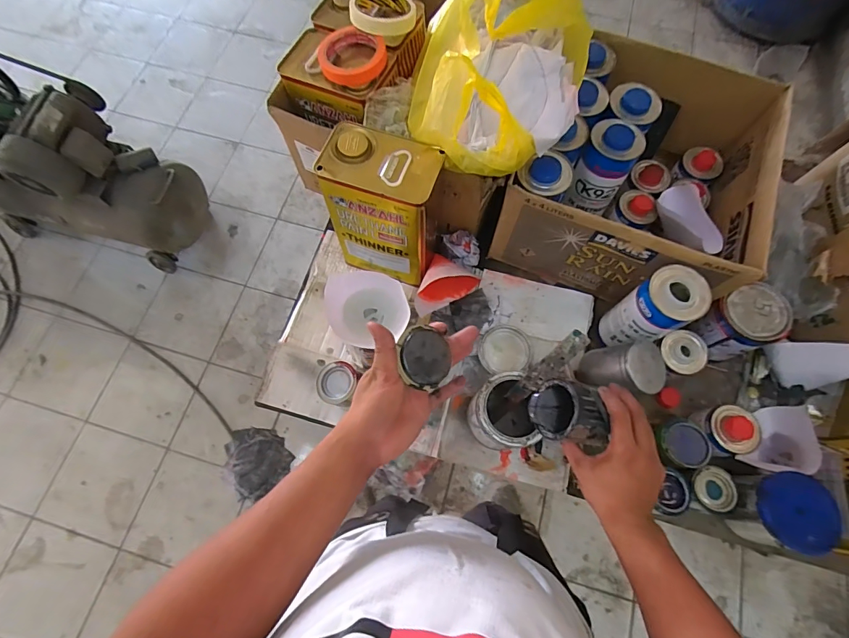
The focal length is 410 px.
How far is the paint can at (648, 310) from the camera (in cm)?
64.9
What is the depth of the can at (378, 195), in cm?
68.1
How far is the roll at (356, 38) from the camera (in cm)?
61.3
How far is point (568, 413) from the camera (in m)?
0.47
